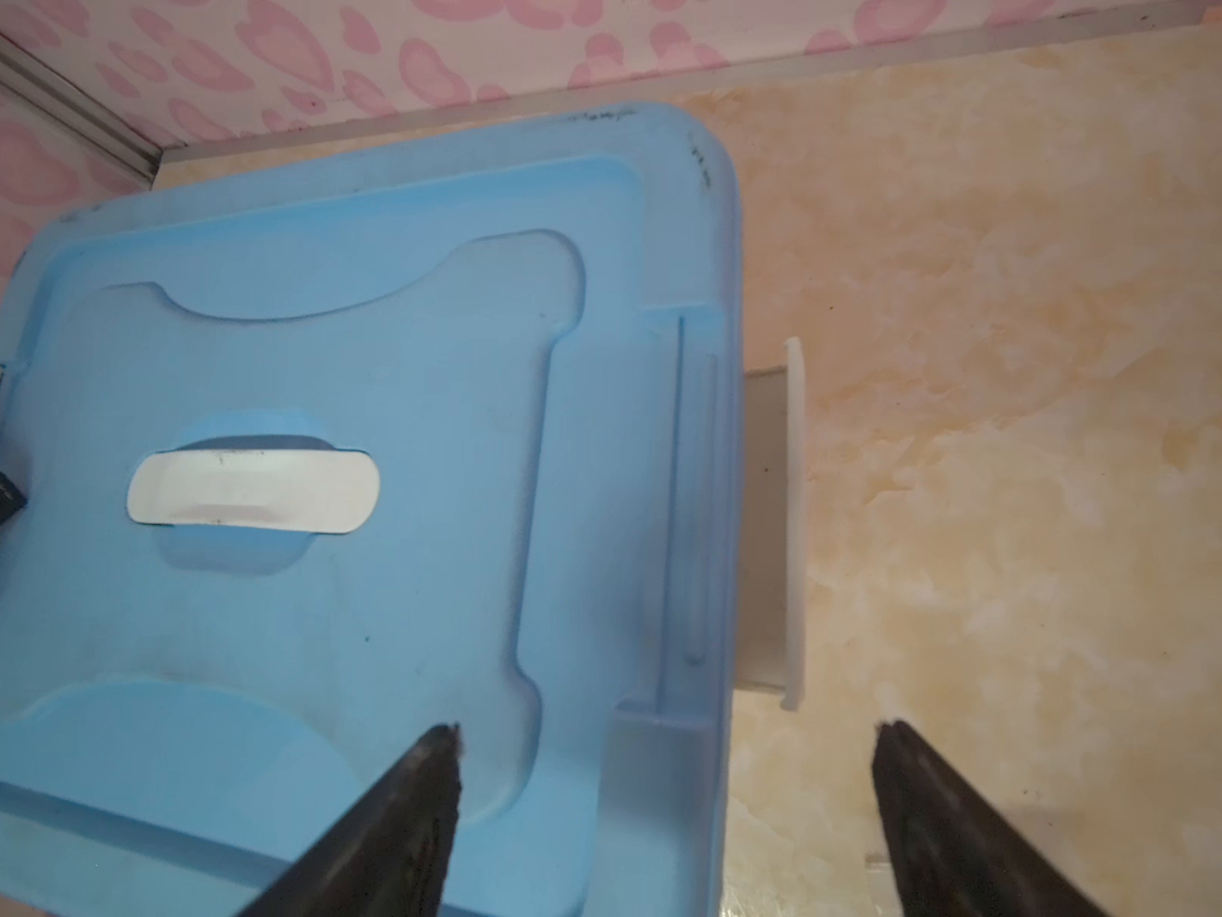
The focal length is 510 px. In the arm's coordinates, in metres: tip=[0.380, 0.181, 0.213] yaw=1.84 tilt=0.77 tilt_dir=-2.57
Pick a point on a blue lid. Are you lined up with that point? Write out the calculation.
Blue lid: pixel (463, 303)
Spot straight below the gripper: (688, 726)
Offset right in the picture ≈ -0.072 m
Offset up in the picture ≈ 0.112 m
Picture right, in the arm's axes = (cos(yaw), sin(yaw)) = (cos(1.84), sin(1.84)) = (-0.266, 0.964)
Picture up, in the arm's axes = (-sin(yaw), cos(yaw)) = (-0.964, -0.266)
Move = offset right × picture right + offset up × picture up = -0.072 × (-0.266, 0.964) + 0.112 × (-0.964, -0.266) = (-0.089, -0.099) m
Goal = tip + move = (0.380, 0.181) + (-0.089, -0.099) = (0.291, 0.082) m
Distance to move = √((-0.089)² + (-0.099)²) = 0.133 m
Lined up (within 0.02 m)? 0.133 ≥ 0.02, so no
